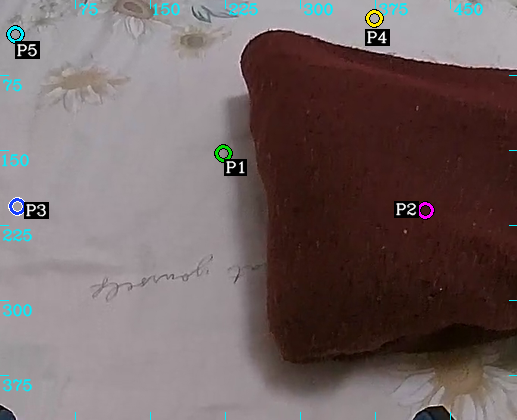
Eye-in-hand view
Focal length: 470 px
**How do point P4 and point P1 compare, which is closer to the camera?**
Going with point P1.

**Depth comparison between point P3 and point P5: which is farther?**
Point P5 sits farther back.

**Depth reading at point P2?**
It's about 0.240 m away.

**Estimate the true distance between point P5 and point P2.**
About 0.459 m, straight-line.

